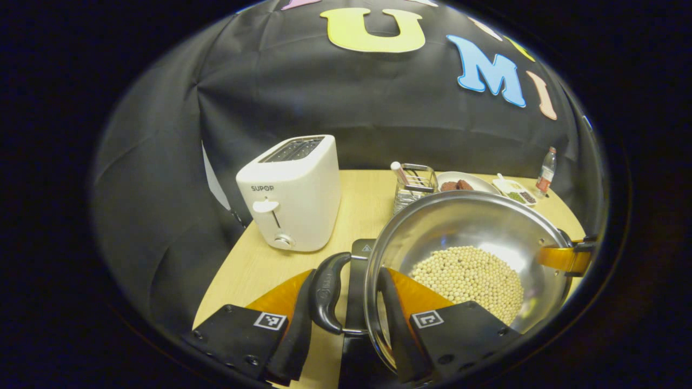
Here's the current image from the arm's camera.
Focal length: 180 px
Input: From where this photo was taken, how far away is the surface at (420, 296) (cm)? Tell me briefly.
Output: 8.5 cm or so.
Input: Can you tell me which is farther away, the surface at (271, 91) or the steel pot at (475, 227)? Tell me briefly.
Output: I'd go with the surface at (271, 91).
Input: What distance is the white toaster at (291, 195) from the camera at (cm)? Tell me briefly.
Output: 21.7 cm, roughly.
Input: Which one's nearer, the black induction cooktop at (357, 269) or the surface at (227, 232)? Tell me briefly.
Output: The black induction cooktop at (357, 269) sits closer.
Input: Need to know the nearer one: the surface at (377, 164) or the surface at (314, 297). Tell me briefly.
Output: the surface at (314, 297)
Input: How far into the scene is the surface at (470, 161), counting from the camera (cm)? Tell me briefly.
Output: About 51.3 cm from the camera.
